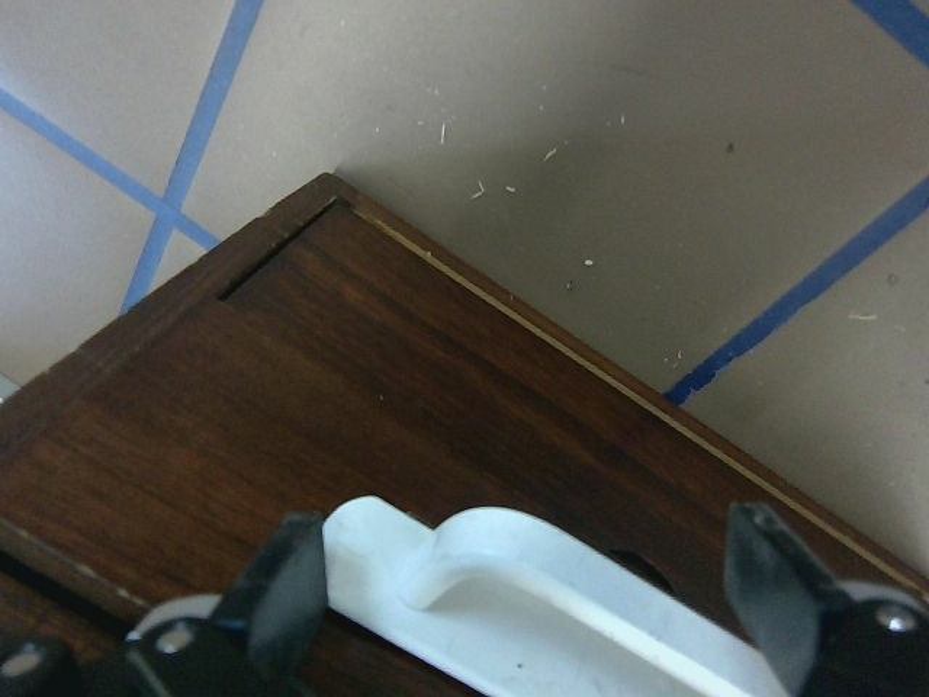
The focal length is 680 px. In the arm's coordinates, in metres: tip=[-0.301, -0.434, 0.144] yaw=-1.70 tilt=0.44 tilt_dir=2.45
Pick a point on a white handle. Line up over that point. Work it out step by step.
White handle: at (552, 596)
Where the gripper would land: (524, 511)
Gap right in the picture: about 0.009 m
Gap up in the picture: about -0.003 m
Picture right, in the arm's axes = (cos(yaw), sin(yaw)) = (cos(-1.70), sin(-1.70)) = (-0.129, -0.992)
Picture up, in the arm's axes = (-sin(yaw), cos(yaw)) = (0.992, -0.129)
Move = gap right * picture right + gap up * picture up = 0.009 * (-0.129, -0.992) + (-0.003) * (0.992, -0.129) = (-0.004, -0.009) m
New position = tip + move = (-0.301, -0.434) + (-0.004, -0.009) = (-0.305, -0.443) m
Distance to move = sqrt((-0.004)^2 + (-0.009)^2) = 0.010 m
Lined up to begin with (within 0.02 m)? 0.010 < 0.02, so yes
